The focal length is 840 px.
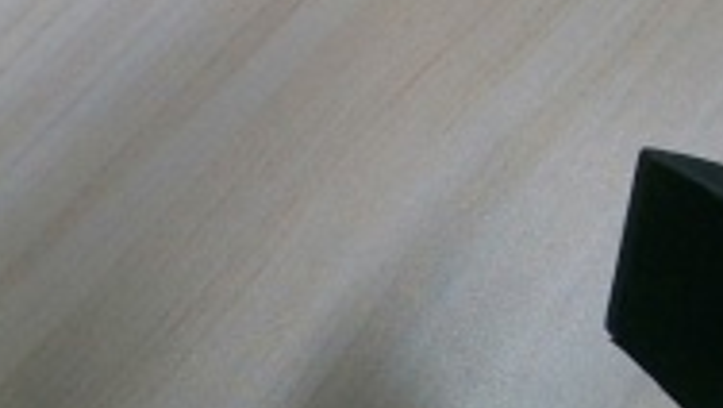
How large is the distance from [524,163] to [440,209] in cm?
1.9

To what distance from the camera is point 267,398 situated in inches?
5.07

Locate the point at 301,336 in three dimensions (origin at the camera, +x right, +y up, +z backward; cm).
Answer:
(-1.0, -2.1, -13.3)

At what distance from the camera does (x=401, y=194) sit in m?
0.147

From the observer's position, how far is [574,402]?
0.143m

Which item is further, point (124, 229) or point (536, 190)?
point (536, 190)

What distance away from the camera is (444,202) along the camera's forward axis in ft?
0.486

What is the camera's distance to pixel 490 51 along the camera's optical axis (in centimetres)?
16.2

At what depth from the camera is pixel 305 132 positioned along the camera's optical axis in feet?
0.476

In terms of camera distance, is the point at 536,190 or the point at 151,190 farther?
the point at 536,190

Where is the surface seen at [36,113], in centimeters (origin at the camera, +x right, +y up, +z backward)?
(-5.4, 1.5, -13.2)

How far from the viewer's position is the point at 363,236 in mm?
142

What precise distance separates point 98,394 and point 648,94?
0.113 metres

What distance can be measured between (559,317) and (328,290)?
38 mm

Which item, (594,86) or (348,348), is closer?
(348,348)

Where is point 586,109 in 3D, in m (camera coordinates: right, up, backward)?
(0.040, 0.018, -0.163)

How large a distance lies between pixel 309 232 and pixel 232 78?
0.030 m

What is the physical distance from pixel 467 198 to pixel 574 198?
0.020 meters

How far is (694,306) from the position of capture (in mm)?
92

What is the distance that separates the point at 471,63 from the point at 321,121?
0.104ft

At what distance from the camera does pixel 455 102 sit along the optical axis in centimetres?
15.6
